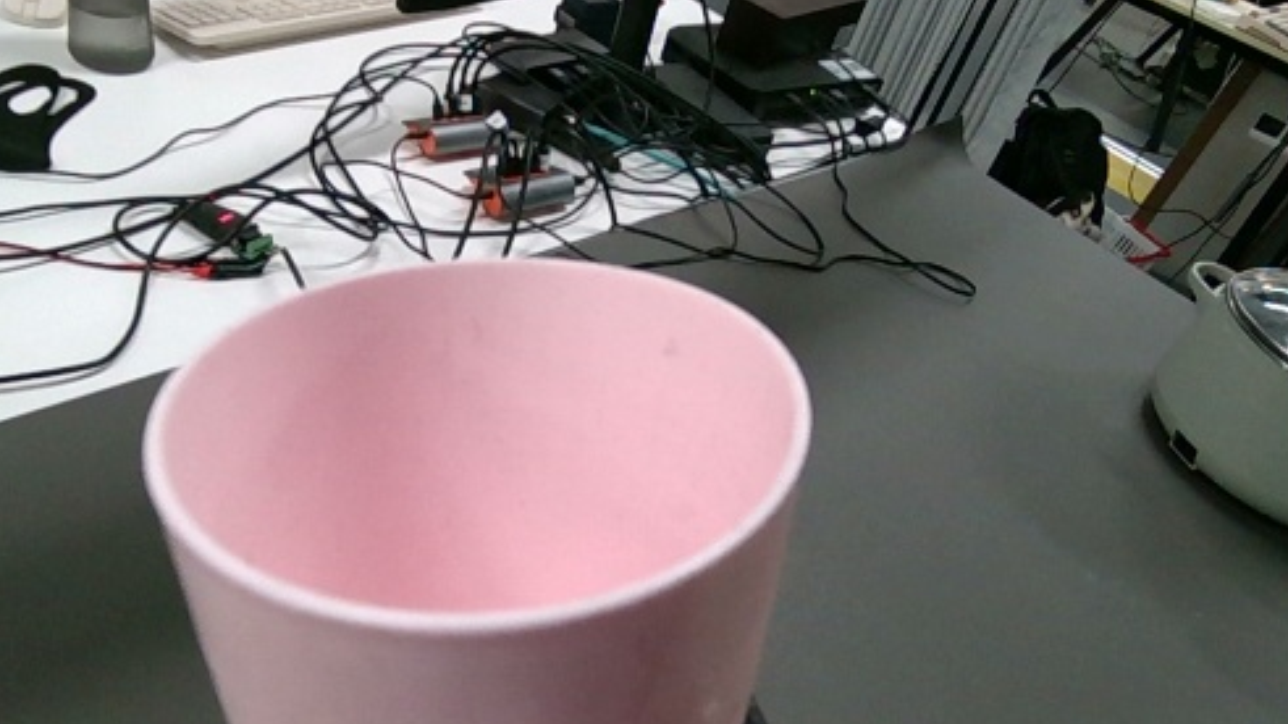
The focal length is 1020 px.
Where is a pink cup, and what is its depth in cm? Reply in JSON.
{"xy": [476, 499], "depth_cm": 15.0}
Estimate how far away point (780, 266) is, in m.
1.001
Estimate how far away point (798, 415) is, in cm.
11.1
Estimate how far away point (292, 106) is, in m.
1.028
